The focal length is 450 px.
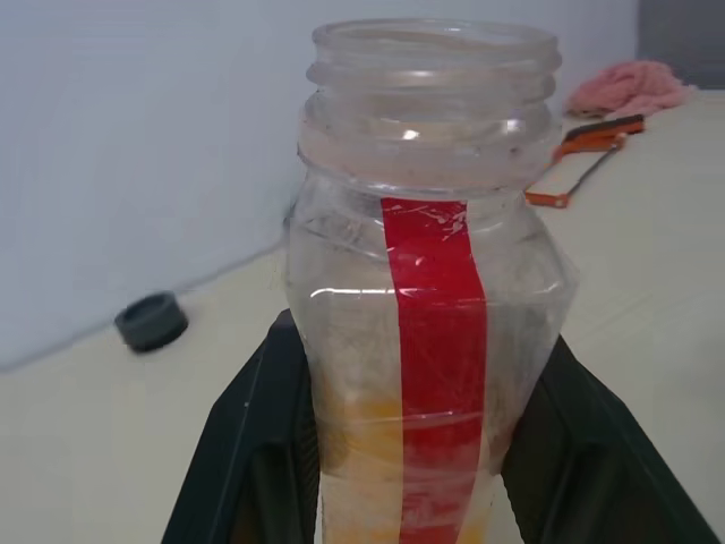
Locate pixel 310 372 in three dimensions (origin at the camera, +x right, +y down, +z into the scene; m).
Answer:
(-0.008, 0.015, 0.068)

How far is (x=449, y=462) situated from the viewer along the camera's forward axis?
68 mm

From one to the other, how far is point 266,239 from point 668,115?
0.55 metres

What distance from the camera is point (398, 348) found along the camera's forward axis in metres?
0.06

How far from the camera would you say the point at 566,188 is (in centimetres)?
47.7

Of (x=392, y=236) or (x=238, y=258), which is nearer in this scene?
(x=392, y=236)

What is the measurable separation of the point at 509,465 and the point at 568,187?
0.47 m

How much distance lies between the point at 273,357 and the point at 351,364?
13 millimetres

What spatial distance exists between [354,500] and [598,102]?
2.426 ft

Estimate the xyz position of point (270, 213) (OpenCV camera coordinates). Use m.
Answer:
(-0.110, -0.074, 0.537)

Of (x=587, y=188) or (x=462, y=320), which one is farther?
(x=587, y=188)

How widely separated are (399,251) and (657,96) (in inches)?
28.76

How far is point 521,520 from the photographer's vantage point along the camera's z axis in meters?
0.07

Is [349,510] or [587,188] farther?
[587,188]

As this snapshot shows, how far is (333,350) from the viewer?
6.4 centimetres

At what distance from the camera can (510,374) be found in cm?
6.3

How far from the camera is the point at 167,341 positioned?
0.43 meters

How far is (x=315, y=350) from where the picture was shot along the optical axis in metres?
0.07

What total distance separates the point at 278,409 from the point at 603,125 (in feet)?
2.10

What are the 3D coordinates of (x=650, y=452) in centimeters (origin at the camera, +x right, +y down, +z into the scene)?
(4.1, 2.5, 6.2)

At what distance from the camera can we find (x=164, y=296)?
45.4cm
